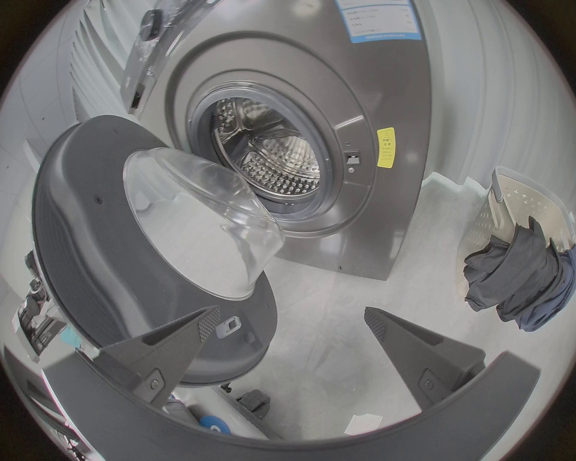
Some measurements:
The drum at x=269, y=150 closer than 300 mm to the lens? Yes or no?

No

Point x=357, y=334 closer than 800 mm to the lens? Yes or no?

Yes

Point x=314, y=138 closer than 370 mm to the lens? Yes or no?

Yes

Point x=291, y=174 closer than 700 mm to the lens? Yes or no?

Yes

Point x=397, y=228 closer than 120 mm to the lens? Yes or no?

No

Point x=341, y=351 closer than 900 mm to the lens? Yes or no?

Yes

